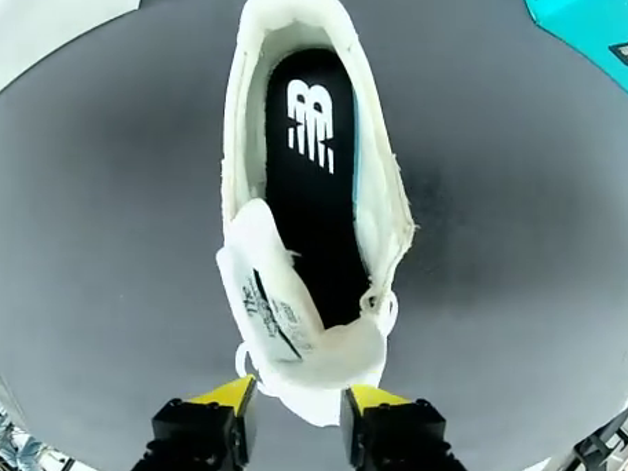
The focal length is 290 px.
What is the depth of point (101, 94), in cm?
18.2
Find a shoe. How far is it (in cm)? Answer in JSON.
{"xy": [317, 222], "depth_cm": 18.0}
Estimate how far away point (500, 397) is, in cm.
26.7
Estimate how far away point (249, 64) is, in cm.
11.0
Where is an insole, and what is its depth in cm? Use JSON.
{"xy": [309, 103], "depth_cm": 15.3}
